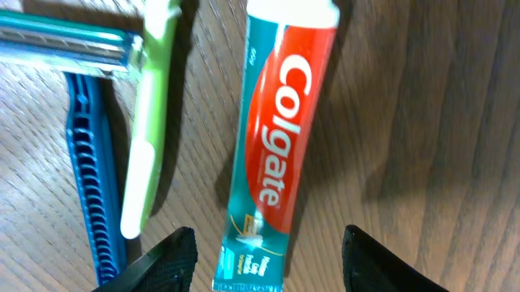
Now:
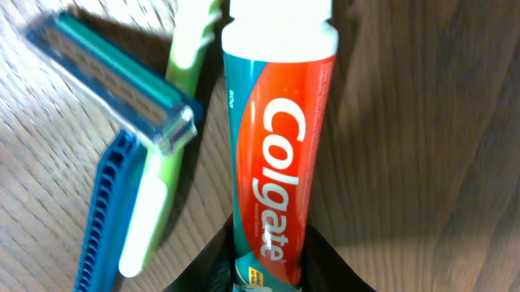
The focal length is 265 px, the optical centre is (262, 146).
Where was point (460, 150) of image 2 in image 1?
[382, 100]
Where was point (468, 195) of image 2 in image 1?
[398, 144]
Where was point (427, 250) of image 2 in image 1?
[371, 200]
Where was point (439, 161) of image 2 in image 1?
[366, 112]
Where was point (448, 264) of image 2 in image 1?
[393, 214]
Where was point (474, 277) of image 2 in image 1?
[419, 225]
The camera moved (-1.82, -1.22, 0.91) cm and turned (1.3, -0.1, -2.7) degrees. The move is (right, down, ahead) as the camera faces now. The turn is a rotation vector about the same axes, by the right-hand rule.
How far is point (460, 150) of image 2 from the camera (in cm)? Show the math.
Same point in image 1: (382, 100)
Lens distortion: small
Without the rotation = (382, 100) rotated by (-1.3, 0.1, 2.7) degrees = (384, 112)
Disparity in x = 384 - 460 = -76 px
Pixels from centre = 384 - 262 = 122 px
Depth = (focal length × move right - pixels from centre × move ahead) / disparity = (265 × (-1.82) - 122 × 0.91) / (-76) = (-482.3 - 111.02) / (-76) = -593.32 / (-76) = 7.8 cm
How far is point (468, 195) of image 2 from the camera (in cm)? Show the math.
Same point in image 1: (398, 144)
Lens distortion: small
Without the rotation = (398, 144) rotated by (-1.3, 0.1, 2.7) degrees = (398, 156)
Disparity in x = 398 - 468 = -70 px
Pixels from centre = 398 - 262 = 136 px
Depth = (focal length × move right - pixels from centre × move ahead) / disparity = (265 × (-1.82) - 136 × 0.91) / (-70) = (-482.3 - 123.76) / (-70) = -606.06 / (-70) = 8.7 cm
